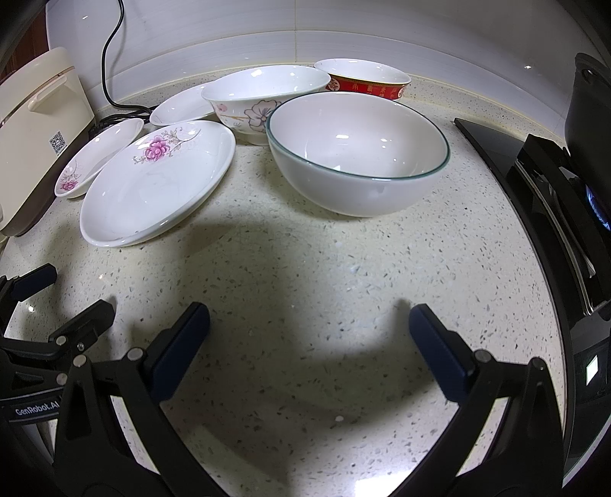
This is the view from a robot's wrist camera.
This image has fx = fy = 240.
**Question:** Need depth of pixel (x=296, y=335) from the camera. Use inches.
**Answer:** Roughly 3.9 in.

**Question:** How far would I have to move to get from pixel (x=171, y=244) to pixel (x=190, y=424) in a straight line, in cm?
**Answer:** Roughly 10.1 cm.

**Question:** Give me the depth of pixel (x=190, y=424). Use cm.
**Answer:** Roughly 7.2 cm.

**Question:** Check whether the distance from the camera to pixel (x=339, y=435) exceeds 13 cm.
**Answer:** No.

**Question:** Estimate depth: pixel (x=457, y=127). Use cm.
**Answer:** Roughly 22.1 cm.

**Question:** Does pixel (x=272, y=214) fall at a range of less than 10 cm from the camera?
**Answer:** No.

